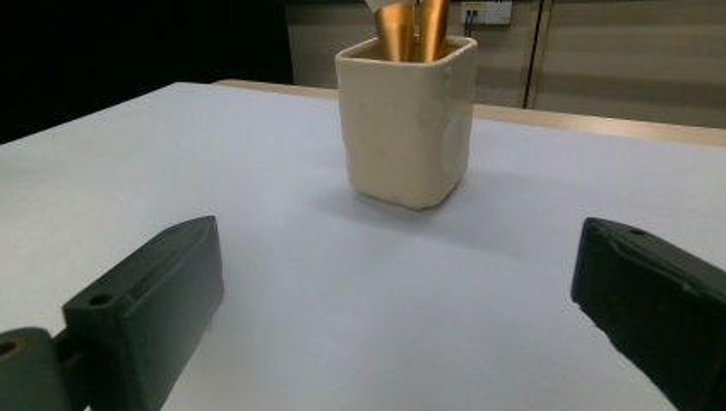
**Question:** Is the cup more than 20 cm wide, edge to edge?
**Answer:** No.

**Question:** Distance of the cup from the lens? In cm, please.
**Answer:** 23.3 cm.

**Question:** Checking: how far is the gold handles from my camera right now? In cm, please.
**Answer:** 27.2 cm.

